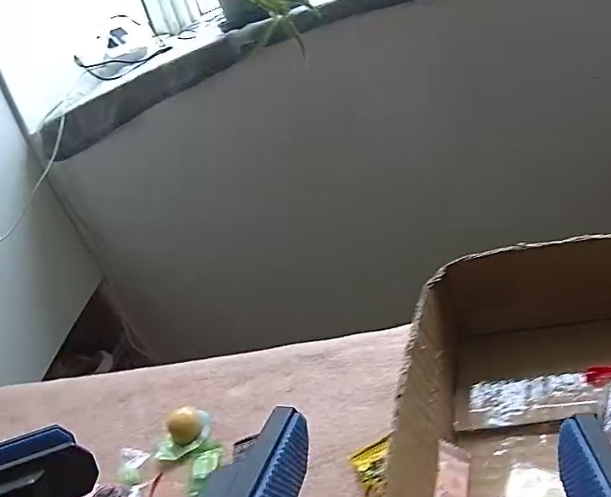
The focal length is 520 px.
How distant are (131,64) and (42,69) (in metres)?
0.212

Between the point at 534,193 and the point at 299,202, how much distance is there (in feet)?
1.177

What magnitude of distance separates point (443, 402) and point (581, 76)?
21.89 inches

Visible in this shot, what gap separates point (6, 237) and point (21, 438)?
0.716 meters

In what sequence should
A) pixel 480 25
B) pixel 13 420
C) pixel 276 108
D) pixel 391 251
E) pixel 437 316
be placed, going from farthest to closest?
pixel 391 251
pixel 276 108
pixel 480 25
pixel 13 420
pixel 437 316

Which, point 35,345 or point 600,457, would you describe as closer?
point 600,457

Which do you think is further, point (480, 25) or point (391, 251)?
point (391, 251)

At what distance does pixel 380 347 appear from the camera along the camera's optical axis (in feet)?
1.178

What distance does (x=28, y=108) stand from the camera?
83.9 centimetres

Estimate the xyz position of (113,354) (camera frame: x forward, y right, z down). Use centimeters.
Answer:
(98.9, -39.4, 20.1)

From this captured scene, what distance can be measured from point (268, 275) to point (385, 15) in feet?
1.535

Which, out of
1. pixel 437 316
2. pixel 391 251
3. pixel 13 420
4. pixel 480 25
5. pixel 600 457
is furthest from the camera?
pixel 391 251

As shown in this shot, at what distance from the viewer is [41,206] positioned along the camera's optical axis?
864mm

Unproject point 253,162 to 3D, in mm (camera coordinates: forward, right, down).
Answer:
(786, -81, -129)

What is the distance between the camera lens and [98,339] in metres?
0.985

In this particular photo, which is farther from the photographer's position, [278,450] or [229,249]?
[229,249]

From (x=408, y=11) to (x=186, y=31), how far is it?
930 mm

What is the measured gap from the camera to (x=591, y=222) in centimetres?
73.6

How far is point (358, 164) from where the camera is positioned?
0.757 metres

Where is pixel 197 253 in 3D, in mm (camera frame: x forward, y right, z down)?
(904, -191, 6)

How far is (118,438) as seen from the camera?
38.9cm

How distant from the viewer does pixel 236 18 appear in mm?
726

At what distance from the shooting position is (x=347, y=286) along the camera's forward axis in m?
0.885
